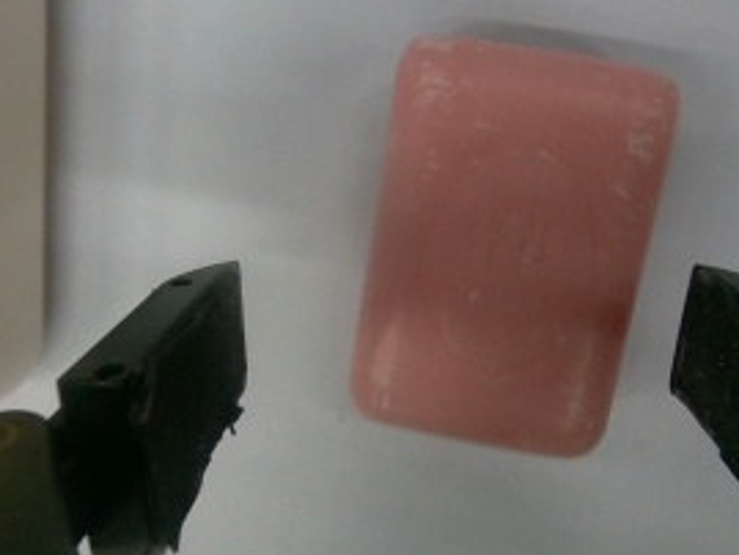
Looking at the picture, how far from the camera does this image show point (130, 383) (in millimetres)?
67

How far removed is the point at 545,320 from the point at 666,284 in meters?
0.04

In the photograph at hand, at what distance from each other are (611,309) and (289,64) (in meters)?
0.09

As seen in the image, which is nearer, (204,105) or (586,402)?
(586,402)

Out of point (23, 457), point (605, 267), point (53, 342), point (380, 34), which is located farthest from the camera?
point (53, 342)

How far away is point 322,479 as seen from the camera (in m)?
0.15

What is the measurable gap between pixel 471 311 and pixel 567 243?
22 mm

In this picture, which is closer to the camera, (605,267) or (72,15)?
(605,267)

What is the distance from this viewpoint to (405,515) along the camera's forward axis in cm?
15.4

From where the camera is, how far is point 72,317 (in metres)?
0.15

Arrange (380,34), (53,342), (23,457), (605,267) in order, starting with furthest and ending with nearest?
(53,342) > (380,34) > (605,267) > (23,457)

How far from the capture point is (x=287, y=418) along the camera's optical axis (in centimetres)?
15.3

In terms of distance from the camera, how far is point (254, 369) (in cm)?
15.1

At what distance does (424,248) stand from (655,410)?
77mm

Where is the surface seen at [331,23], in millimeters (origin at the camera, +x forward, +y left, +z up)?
(133, 8, 57)

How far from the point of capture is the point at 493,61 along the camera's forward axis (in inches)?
4.09

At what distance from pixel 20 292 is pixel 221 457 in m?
0.06

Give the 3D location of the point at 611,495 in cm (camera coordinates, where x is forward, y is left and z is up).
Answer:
(14.7, -6.1, -5.5)

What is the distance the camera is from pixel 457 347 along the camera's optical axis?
113 mm

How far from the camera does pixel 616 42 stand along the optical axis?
0.13 meters

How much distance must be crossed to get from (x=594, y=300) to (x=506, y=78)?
0.142 ft

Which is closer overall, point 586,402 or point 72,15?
point 586,402

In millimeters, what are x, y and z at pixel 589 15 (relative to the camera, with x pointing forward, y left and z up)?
(127, -48, 57)
